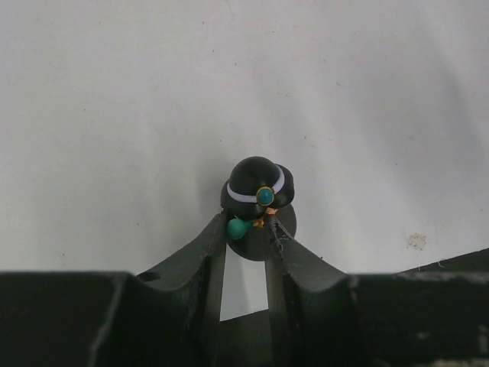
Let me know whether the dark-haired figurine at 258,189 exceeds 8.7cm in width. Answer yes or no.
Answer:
No
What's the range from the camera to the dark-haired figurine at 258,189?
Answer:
0.138m
